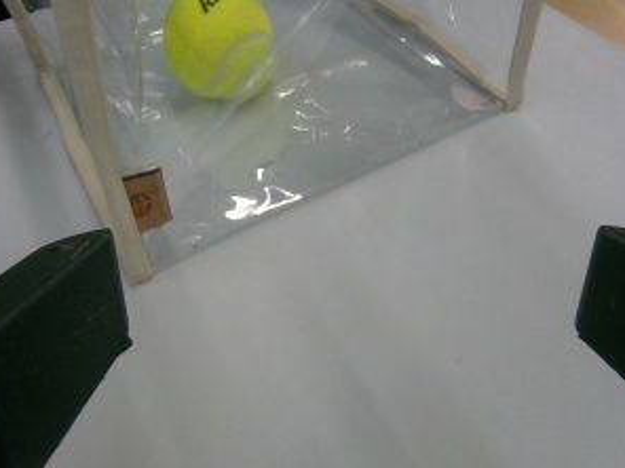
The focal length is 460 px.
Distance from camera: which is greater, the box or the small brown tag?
The box
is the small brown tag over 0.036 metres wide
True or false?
False
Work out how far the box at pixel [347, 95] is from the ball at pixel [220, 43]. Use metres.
0.09 metres
